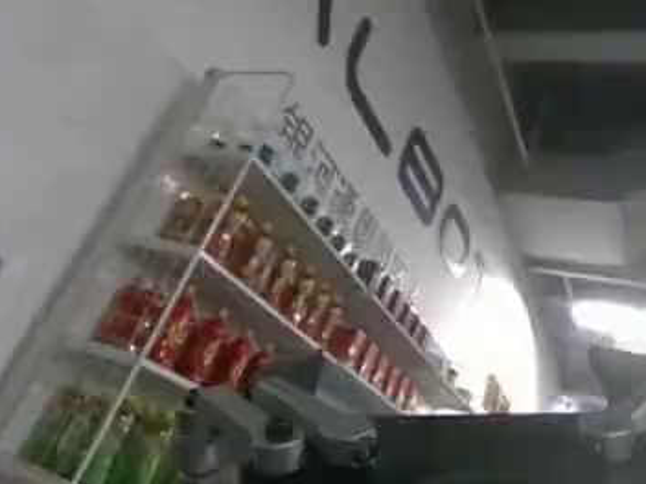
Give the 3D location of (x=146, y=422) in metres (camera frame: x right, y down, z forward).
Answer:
(-0.462, 0.481, 1.763)

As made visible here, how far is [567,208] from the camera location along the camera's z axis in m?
4.651

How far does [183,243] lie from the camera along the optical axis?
5.916ft

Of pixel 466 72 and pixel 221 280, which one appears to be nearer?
pixel 221 280

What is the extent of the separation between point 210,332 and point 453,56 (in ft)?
8.841

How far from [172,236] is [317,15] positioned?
4.162 feet

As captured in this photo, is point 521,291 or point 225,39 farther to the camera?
point 521,291

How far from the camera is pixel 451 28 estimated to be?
3.774m

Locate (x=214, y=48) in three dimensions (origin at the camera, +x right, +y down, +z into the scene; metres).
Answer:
(-0.362, -0.663, 2.157)

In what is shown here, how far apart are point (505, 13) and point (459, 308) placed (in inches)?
83.23

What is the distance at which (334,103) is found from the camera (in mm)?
2794

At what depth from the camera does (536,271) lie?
611.5 centimetres

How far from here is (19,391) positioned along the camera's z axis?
1666 millimetres

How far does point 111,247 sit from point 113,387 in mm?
415

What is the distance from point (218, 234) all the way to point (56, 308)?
18.14 inches

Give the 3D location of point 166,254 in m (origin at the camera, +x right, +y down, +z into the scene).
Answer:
(-0.423, 0.033, 1.799)

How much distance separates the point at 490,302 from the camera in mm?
5182

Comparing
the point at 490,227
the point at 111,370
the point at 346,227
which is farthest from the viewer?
the point at 490,227

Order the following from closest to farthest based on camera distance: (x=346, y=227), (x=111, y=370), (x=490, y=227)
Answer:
(x=111, y=370)
(x=346, y=227)
(x=490, y=227)

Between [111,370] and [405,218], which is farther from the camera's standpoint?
[405,218]

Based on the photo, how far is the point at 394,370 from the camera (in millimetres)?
3020

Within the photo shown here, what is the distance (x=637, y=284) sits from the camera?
18.247 feet

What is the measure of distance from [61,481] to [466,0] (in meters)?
3.557
